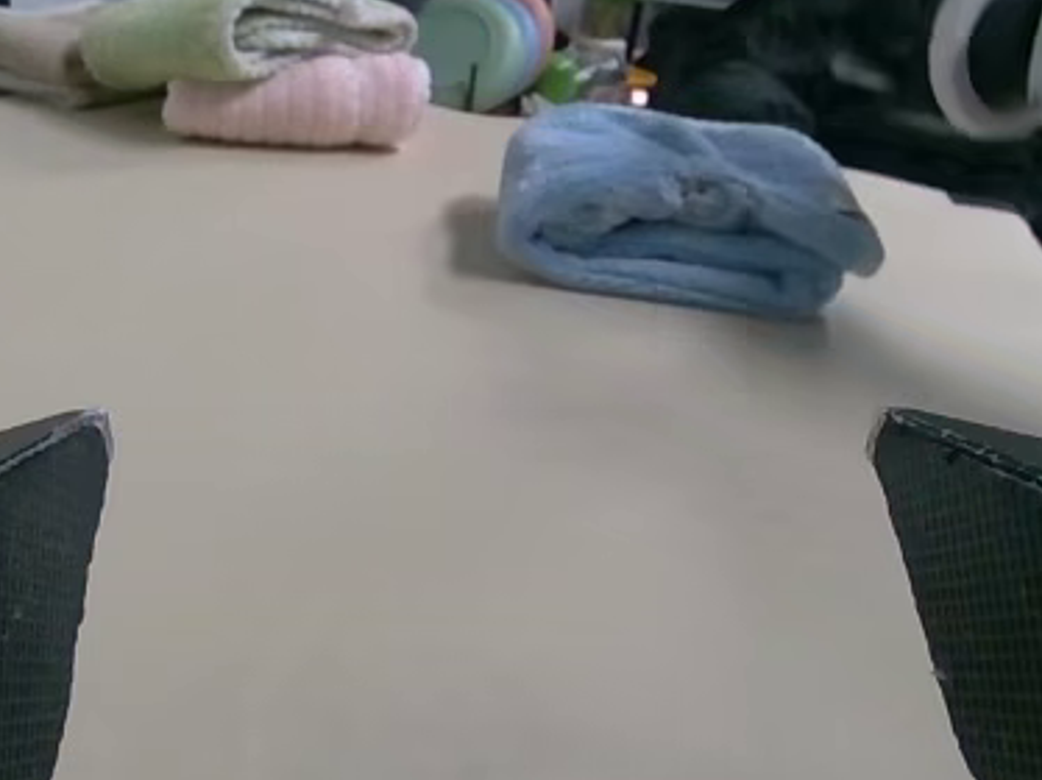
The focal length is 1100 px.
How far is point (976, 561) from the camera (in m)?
0.083
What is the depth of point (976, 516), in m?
0.083
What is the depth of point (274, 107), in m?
0.591
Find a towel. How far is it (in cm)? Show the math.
Position in the image: (686, 207)
Edge pixels: (499, 182), (880, 237)
Apparent span = sqrt((880 - 499)^2 + (237 - 182)^2) = 385 px
Physical span: about 15.1 cm
Depth = focal length * physical span / apparent span = 1100 * 15.1 / 385 = 43.1 cm
